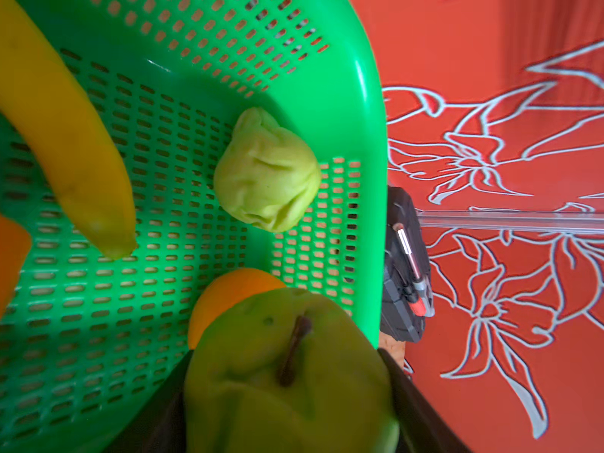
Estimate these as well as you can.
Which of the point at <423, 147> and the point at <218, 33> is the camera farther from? point at <423, 147>
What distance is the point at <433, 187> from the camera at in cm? 54.9
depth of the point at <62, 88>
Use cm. 8.6
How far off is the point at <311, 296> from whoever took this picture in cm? 9.2
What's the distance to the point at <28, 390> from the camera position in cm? 10.7
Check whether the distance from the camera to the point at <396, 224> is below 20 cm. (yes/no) no
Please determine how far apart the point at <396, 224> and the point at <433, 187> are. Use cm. 29.9
